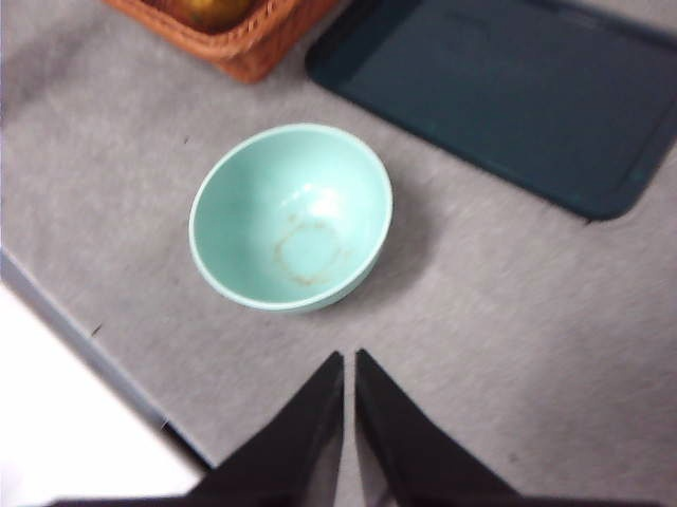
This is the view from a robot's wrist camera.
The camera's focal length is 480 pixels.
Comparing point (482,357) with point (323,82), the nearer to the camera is point (482,357).
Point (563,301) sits 11 inches from the camera.
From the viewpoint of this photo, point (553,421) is 10 inches away.
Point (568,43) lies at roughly 14 inches from the camera.
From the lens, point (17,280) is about 14 inches away.
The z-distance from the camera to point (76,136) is 16 inches.
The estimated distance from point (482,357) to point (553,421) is 2 inches.
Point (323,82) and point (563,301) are 10 inches apart.
